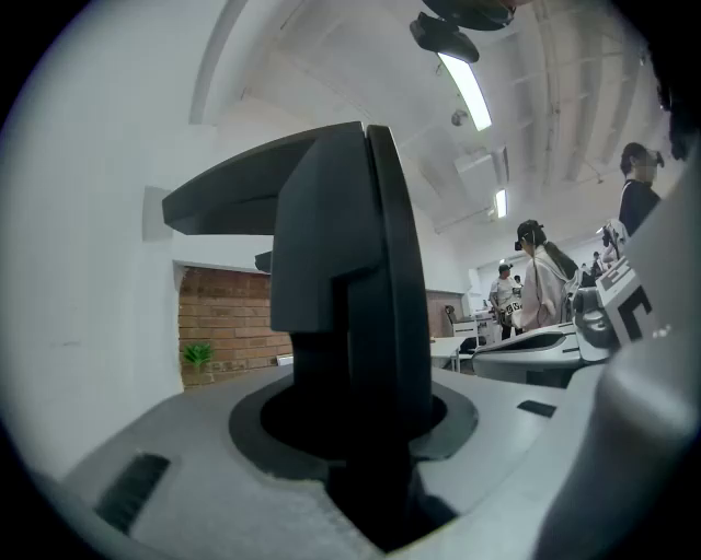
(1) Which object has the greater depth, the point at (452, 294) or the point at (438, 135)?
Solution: The point at (452, 294)
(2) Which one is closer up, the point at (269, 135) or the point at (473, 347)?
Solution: The point at (269, 135)
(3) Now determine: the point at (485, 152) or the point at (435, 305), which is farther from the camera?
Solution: The point at (435, 305)
